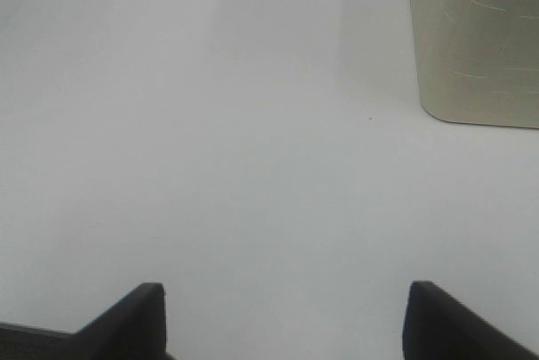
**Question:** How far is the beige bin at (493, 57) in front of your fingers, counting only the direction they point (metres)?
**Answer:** Approx. 0.29 m.

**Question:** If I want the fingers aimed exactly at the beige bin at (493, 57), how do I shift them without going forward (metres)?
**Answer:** 0.18 m to the right / 0.05 m up.

